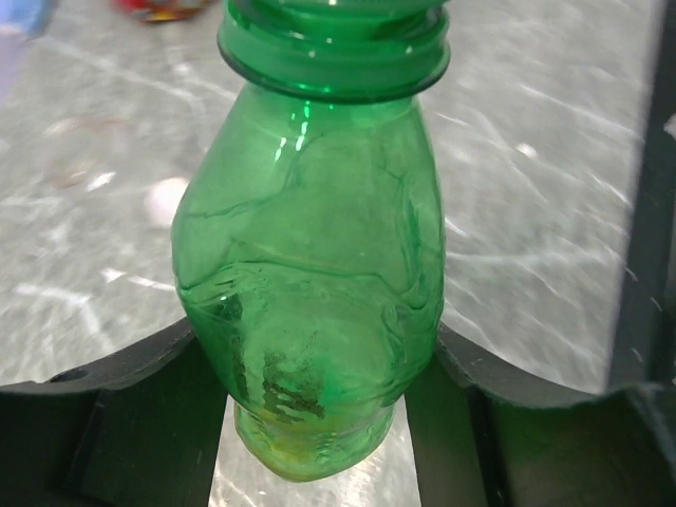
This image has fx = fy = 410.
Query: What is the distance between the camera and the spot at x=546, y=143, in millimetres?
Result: About 312mm
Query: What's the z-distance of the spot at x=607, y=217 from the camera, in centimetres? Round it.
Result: About 29cm
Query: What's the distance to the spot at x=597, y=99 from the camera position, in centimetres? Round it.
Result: About 31cm
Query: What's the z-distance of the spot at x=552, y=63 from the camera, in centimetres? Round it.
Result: About 33cm
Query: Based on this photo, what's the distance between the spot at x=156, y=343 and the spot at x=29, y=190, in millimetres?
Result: About 489mm
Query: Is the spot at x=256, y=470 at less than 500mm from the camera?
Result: Yes
